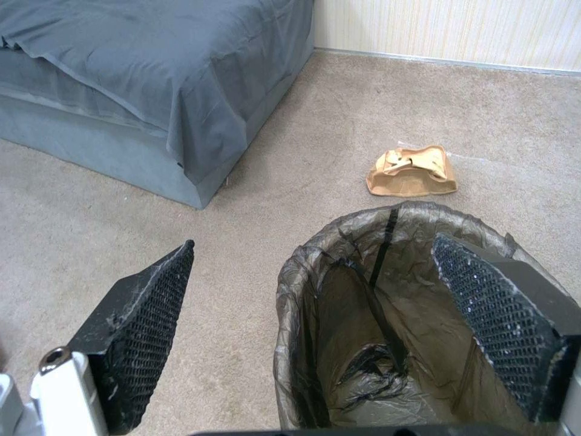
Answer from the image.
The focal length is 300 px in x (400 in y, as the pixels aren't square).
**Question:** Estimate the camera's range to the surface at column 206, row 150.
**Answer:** 0.634 m

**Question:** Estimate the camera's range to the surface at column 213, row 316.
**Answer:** 0.598 m

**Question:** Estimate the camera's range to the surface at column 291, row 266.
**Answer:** 0.301 m

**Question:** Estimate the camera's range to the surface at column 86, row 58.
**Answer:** 0.582 m

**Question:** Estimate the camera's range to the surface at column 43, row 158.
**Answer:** 0.967 m

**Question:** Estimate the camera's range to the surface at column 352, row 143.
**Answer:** 0.875 m

